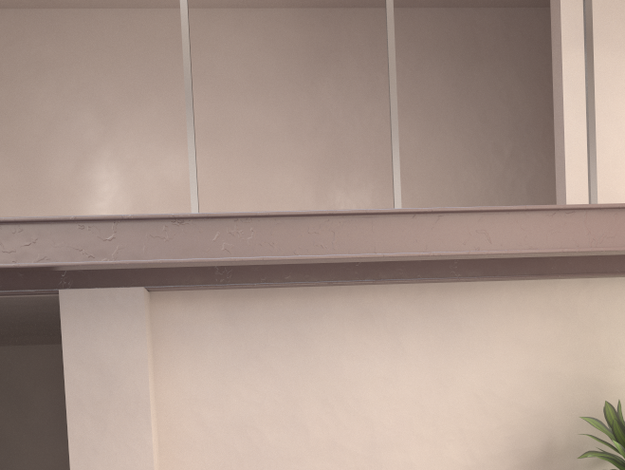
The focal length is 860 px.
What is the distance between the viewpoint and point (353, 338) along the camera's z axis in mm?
4438

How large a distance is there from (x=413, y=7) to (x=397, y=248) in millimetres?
3375

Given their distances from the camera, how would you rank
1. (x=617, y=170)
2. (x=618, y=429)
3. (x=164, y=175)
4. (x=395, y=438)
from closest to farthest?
(x=618, y=429) → (x=395, y=438) → (x=617, y=170) → (x=164, y=175)

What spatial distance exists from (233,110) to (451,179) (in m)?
1.63

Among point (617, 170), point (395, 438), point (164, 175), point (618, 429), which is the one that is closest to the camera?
point (618, 429)

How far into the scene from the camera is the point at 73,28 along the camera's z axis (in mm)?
6640

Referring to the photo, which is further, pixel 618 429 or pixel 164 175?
pixel 164 175

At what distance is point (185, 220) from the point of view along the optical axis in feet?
12.5

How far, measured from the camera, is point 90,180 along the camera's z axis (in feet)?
21.1

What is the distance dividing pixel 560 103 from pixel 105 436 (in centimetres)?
295

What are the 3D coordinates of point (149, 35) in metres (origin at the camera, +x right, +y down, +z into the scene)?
(-1.12, -1.32, 6.65)

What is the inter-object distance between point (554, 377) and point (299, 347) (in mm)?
1348

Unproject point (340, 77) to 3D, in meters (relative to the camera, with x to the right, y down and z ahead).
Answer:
(0.21, -1.08, 6.64)

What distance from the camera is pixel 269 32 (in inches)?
263

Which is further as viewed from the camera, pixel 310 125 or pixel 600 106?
pixel 310 125

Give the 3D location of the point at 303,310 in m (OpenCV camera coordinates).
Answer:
(-0.05, 0.38, 4.46)

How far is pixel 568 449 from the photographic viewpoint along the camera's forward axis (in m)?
4.35

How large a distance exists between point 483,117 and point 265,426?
10.7 ft

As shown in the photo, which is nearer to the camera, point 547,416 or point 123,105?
point 547,416

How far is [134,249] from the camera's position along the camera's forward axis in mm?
3778

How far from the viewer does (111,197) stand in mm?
6406

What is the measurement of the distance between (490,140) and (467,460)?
2938 mm

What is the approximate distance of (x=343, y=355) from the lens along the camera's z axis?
4.42 meters
